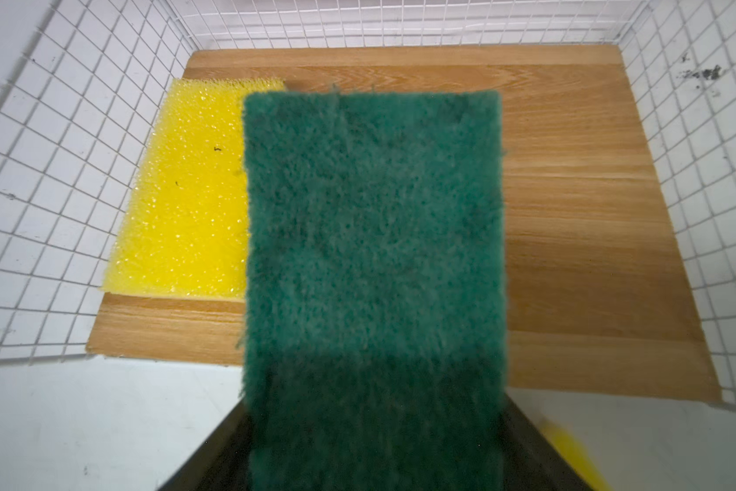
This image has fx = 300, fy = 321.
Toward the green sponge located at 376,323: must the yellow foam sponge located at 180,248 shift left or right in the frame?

right

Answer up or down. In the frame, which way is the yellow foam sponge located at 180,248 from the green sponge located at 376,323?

up

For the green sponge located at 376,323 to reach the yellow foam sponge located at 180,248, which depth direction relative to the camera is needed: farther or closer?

farther

